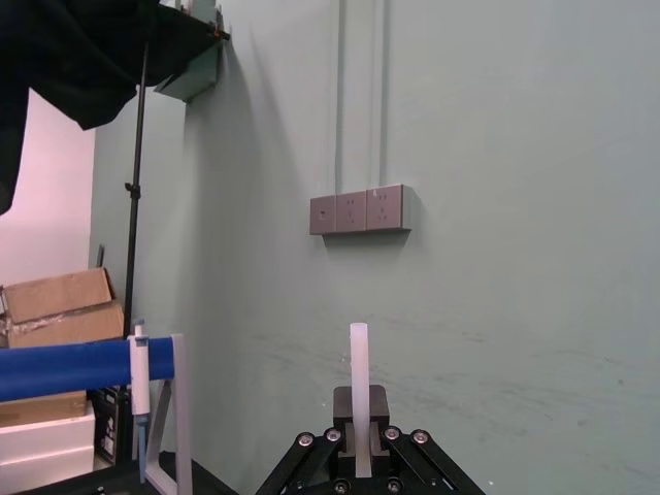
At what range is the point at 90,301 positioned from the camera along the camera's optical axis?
1.637m

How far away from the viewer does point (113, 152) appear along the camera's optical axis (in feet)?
7.156

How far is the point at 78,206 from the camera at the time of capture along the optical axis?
2.358 metres

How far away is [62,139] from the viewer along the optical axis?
2.308m

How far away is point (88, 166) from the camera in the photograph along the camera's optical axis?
2.393 meters

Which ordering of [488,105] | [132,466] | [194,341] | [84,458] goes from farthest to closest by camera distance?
[84,458], [194,341], [132,466], [488,105]

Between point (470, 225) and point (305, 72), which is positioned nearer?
point (470, 225)

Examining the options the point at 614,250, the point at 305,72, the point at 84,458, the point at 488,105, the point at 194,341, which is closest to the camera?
the point at 614,250

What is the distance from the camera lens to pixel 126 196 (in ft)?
6.616

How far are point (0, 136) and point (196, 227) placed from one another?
22.95 inches

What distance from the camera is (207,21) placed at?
1.323m

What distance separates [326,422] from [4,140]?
113.5 cm

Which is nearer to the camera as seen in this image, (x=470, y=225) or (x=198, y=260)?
(x=470, y=225)

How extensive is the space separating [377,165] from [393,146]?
5.1 centimetres

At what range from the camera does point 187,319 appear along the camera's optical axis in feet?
4.723

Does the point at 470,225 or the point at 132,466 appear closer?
the point at 470,225

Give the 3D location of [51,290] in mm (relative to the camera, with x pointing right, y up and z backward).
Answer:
(-1117, -143, -1588)

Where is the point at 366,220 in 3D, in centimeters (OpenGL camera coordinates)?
(6.7, 6.9, -83.4)

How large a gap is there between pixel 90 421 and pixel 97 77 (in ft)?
4.017

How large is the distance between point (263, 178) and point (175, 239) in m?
0.571

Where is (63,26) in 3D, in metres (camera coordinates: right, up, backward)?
(-0.677, 0.570, -1.007)

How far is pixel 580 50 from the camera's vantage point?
610mm

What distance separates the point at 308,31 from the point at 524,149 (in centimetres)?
68.3
